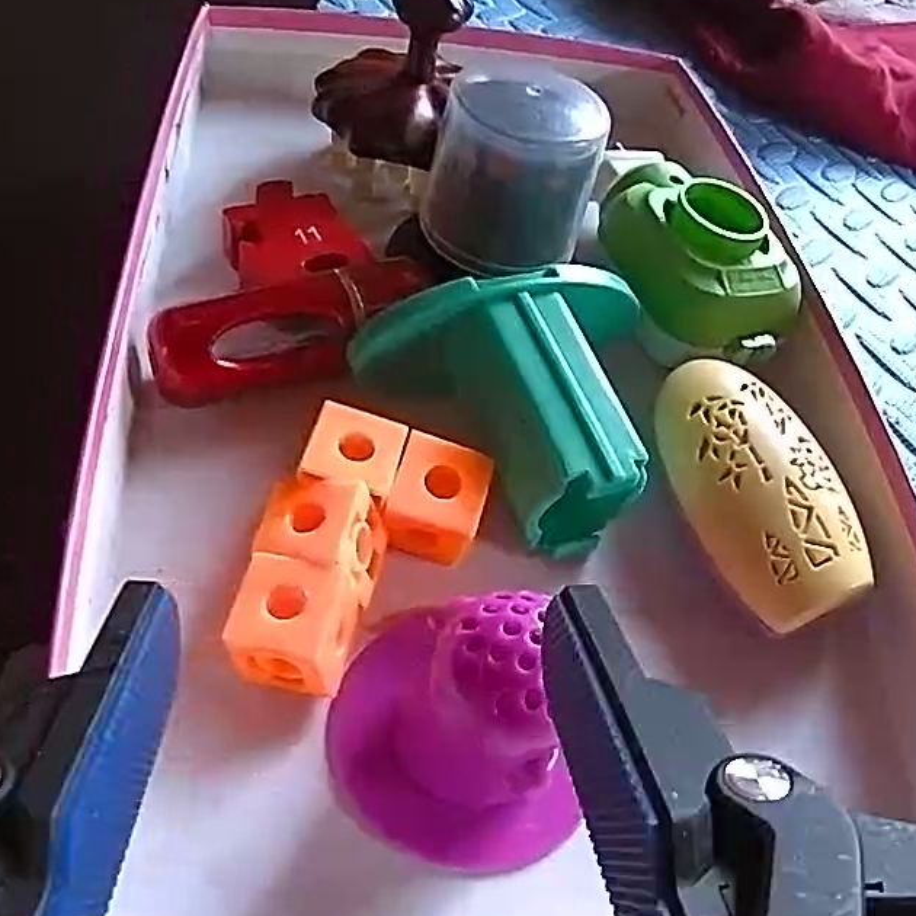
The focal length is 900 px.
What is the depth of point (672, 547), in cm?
20.3
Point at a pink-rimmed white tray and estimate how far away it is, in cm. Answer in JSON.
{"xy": [246, 870], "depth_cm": 14.5}
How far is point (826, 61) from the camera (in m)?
0.340
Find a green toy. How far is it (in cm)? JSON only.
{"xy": [505, 345], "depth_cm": 19.4}
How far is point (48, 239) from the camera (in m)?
0.280
